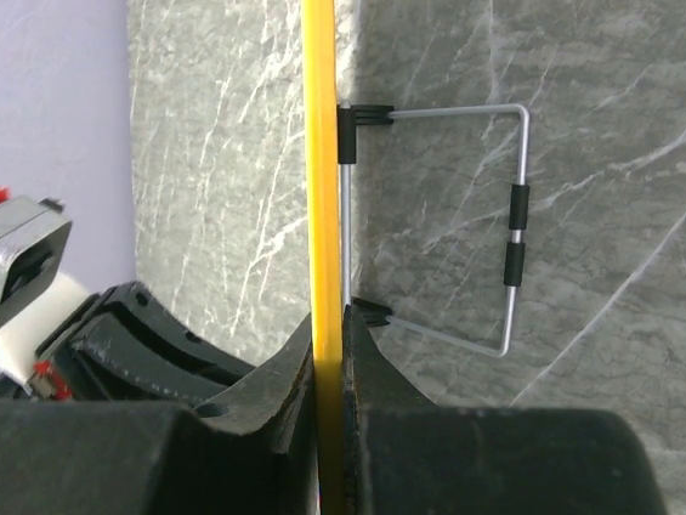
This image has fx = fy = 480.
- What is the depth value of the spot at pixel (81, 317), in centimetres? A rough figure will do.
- The camera is 22cm from the spot at pixel (81, 317).
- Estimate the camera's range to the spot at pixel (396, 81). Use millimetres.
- Roughly 334mm.
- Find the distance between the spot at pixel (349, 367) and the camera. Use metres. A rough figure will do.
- Depth: 0.10m.
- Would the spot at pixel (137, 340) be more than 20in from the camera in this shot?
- No.
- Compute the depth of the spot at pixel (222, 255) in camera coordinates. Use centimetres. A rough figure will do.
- Roughly 56cm from the viewpoint.
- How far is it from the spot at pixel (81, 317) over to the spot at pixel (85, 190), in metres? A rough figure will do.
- Looks like 0.59m.
